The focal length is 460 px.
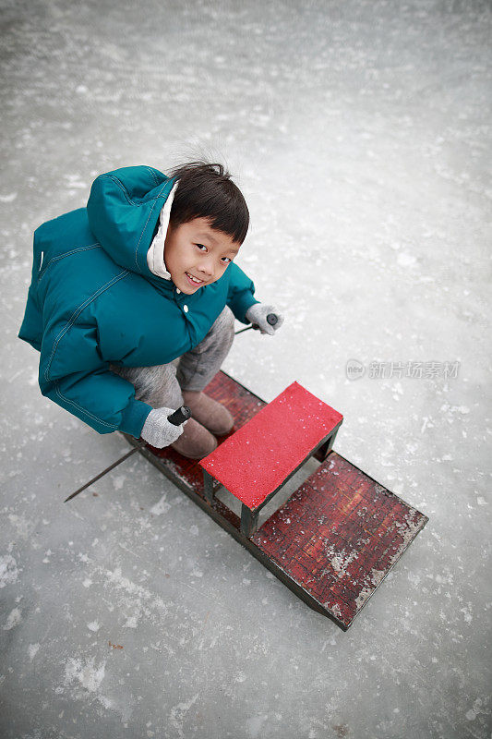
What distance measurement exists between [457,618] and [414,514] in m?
0.31

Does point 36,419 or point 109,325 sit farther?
point 36,419

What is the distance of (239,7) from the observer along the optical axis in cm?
404

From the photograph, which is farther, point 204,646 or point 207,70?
point 207,70

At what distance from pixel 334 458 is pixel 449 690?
0.67 meters

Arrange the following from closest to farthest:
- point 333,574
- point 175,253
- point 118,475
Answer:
point 175,253 < point 333,574 < point 118,475

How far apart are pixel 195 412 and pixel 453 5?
471 cm

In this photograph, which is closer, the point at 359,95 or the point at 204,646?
the point at 204,646

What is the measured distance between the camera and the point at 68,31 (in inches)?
142

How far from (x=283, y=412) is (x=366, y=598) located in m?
0.53

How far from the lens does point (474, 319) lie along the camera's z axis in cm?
207

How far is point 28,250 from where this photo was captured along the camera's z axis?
2.21m

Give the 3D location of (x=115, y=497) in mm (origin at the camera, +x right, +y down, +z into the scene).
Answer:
(-424, 417, 1500)

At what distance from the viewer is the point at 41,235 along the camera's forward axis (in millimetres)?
1103

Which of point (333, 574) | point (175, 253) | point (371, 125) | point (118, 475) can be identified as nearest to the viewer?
point (175, 253)

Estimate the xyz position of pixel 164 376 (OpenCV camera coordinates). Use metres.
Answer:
(-0.22, 0.02, 1.26)

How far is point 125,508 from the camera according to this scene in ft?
4.85

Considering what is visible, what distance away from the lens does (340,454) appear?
1524 mm

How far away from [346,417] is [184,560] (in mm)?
770

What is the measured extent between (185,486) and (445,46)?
4114mm

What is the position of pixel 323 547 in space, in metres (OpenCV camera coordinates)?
(0.22, 0.50, 1.29)

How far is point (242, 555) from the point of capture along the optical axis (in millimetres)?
1396

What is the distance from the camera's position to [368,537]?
1.32 meters
